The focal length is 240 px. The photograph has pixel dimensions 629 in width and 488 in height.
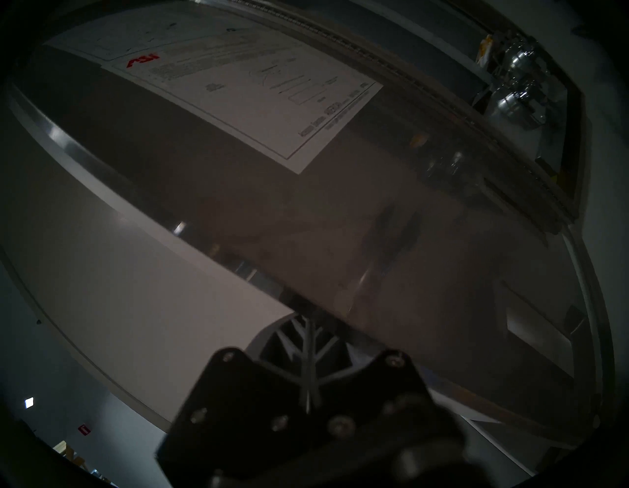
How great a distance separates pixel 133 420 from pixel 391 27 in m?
3.131

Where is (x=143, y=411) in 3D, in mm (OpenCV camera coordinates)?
(-418, 407, 484)

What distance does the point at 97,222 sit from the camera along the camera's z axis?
52.0 cm

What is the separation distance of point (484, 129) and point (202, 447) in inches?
13.90

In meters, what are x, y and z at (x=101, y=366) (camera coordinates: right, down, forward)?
(-0.530, 0.304, 0.485)

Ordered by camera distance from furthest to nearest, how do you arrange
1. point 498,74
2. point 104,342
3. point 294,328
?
point 104,342, point 498,74, point 294,328

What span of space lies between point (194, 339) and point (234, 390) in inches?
21.02

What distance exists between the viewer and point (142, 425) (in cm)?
182.8

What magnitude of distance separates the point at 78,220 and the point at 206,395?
2.453 ft

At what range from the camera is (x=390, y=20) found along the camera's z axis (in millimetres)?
275

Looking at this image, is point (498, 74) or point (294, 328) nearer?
point (294, 328)

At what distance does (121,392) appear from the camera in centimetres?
48.3

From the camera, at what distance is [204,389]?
6.4 centimetres

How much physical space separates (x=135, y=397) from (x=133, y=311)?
0.217 meters

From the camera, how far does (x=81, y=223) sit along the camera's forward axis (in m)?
0.517

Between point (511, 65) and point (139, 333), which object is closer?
point (511, 65)

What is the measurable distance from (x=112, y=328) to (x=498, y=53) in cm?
94.9

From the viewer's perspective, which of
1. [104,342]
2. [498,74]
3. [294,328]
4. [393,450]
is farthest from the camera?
[104,342]

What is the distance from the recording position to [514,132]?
0.272 meters

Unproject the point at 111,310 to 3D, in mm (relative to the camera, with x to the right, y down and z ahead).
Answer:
(-489, 158, 504)

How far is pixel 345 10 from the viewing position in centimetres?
29.1

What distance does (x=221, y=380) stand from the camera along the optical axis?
0.069 meters

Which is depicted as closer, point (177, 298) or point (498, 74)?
point (498, 74)
